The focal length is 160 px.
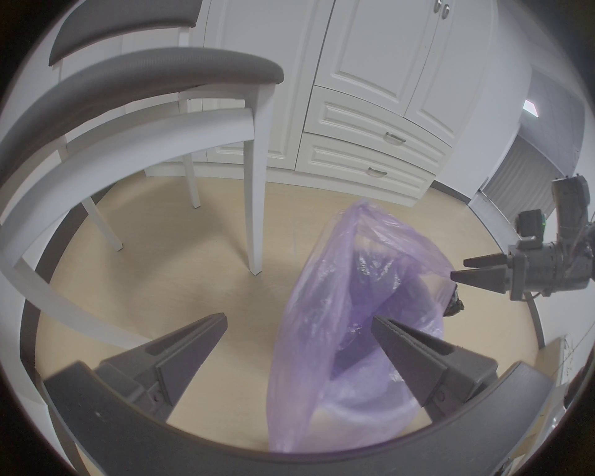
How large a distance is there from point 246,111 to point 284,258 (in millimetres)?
399

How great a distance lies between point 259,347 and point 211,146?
38.3 centimetres

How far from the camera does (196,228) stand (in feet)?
1.619

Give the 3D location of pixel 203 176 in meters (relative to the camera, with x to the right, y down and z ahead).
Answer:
(-0.456, -0.304, 0.691)

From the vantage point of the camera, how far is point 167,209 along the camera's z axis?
0.520 meters

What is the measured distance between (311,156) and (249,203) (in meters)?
0.521

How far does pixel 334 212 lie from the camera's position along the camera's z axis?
0.692 meters

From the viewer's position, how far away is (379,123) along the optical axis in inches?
20.58

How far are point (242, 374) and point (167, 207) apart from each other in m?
0.633

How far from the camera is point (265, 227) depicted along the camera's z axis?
1.835ft

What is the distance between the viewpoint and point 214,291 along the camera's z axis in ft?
1.237

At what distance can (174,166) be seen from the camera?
24.34 inches

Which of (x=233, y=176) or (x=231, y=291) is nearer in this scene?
(x=231, y=291)

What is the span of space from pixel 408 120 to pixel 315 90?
420mm

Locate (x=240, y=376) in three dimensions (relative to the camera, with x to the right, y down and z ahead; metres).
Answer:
(-0.119, 0.294, 0.264)

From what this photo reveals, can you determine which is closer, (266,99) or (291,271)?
(266,99)

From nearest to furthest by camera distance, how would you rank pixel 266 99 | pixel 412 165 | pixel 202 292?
1. pixel 266 99
2. pixel 202 292
3. pixel 412 165

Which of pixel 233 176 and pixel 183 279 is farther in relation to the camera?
pixel 233 176

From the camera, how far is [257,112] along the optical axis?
15.2 centimetres

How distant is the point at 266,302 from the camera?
38.9 cm

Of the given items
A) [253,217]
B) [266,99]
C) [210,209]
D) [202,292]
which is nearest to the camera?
[266,99]

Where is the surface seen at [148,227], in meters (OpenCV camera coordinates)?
(-0.534, -0.042, 0.451)

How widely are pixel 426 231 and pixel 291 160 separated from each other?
2.744 feet
